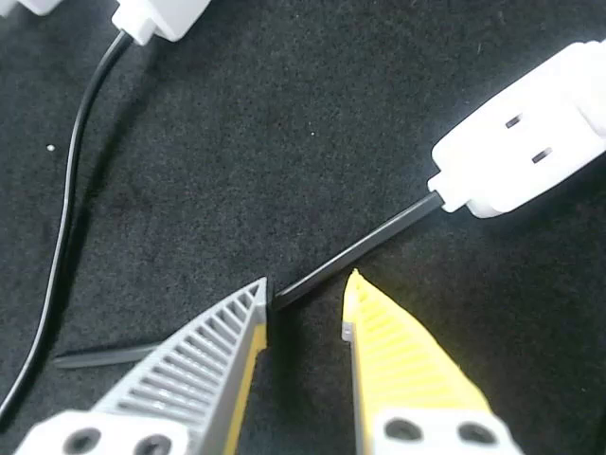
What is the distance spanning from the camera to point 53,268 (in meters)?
0.14

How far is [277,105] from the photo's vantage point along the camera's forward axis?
0.470 feet

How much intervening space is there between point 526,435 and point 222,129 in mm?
135

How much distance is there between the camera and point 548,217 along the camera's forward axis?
13.7 centimetres

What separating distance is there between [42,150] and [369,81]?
0.369ft

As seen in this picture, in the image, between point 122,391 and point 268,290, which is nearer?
point 122,391

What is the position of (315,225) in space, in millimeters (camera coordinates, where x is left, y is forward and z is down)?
(-8, 139, 1)

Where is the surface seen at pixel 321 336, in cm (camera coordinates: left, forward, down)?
(-0.9, 13.6, 3.6)

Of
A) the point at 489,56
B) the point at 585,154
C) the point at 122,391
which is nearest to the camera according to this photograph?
the point at 122,391

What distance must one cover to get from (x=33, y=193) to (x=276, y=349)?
0.10 m

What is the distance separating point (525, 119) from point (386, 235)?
51mm

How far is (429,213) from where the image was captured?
0.452 feet

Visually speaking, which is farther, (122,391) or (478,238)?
(478,238)

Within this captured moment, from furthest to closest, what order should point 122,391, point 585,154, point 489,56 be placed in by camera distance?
point 489,56
point 585,154
point 122,391

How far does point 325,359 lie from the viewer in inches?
5.32

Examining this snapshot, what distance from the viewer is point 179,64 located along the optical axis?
0.479 feet

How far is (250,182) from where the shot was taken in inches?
5.57

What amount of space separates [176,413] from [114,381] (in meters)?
0.07

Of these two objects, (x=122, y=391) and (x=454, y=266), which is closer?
(x=122, y=391)

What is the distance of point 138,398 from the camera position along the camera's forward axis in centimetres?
8.2

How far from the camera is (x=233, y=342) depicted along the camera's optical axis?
3.96 inches

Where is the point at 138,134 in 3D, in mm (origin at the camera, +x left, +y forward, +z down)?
(51, 144, -29)

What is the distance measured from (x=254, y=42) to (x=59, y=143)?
74mm
